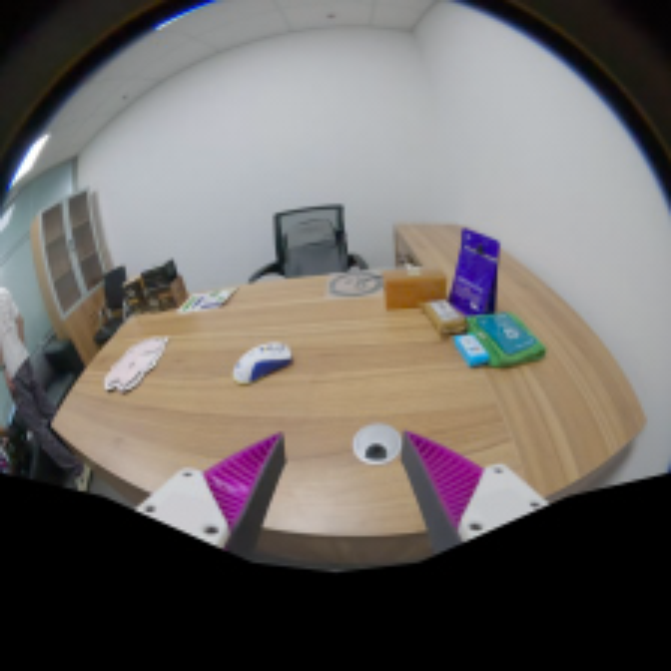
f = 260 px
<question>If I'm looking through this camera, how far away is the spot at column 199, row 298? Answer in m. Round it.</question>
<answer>Approx. 0.76 m.</answer>
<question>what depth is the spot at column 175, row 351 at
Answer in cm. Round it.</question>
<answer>Approx. 52 cm.</answer>
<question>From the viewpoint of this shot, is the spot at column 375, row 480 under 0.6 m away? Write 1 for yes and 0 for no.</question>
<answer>1</answer>
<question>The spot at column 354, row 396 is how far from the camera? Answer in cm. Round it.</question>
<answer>Approx. 37 cm.</answer>
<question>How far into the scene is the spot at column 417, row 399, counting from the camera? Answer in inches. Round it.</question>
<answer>Approx. 14 in.</answer>
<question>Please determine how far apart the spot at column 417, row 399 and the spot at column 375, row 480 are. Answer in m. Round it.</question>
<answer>Approx. 0.13 m.</answer>
